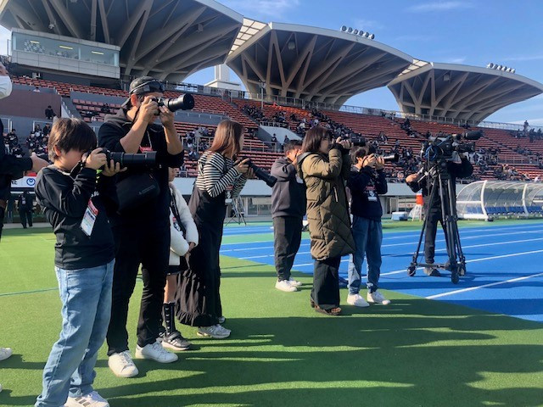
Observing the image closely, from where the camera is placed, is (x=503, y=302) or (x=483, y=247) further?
(x=483, y=247)

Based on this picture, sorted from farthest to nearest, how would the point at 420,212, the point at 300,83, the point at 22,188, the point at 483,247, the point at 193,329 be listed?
the point at 300,83
the point at 420,212
the point at 22,188
the point at 483,247
the point at 193,329

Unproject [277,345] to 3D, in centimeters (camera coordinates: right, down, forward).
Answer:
(5, 119, 339)

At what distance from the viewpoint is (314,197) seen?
4246 millimetres

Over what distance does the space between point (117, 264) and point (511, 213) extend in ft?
83.1

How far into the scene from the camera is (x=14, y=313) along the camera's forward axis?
4.38m

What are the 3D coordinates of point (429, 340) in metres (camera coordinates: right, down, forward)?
(1.37, 1.19, 3.51)

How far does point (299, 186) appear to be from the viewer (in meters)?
5.75

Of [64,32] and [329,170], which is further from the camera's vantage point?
[64,32]

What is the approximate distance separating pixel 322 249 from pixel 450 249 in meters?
2.75

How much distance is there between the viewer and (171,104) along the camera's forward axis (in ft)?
8.71

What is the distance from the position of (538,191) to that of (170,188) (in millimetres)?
26446

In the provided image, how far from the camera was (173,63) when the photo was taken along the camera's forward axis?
4509 centimetres

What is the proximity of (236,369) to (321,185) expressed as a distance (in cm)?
204

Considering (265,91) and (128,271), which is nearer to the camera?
(128,271)

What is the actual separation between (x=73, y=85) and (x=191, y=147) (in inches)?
536

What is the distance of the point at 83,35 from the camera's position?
123 ft

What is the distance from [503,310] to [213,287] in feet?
10.5

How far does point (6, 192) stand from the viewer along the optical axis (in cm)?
279

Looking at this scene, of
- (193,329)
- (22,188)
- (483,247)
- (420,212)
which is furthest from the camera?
(420,212)

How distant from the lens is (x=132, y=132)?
8.61 ft

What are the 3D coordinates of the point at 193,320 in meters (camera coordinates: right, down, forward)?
(-0.69, 1.04, 3.61)

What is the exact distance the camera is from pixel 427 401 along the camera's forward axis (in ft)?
7.96
